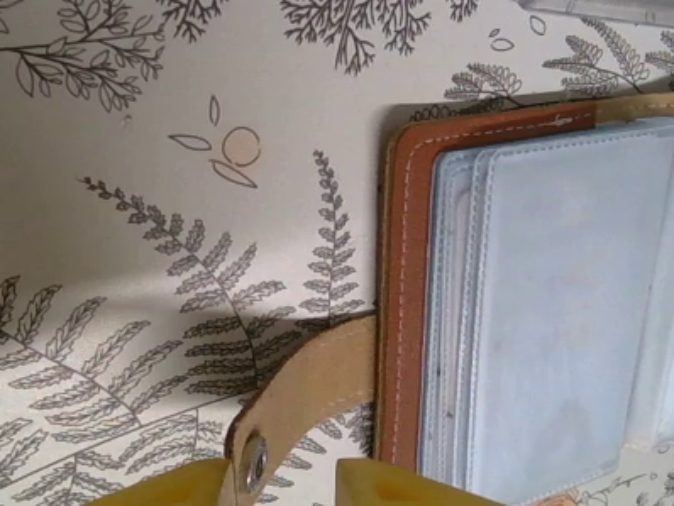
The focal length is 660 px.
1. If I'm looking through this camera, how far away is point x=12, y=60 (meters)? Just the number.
0.094
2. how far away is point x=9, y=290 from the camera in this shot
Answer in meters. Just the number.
0.104
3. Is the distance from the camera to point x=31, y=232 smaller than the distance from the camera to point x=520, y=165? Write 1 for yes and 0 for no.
1
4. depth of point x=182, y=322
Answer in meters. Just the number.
0.122
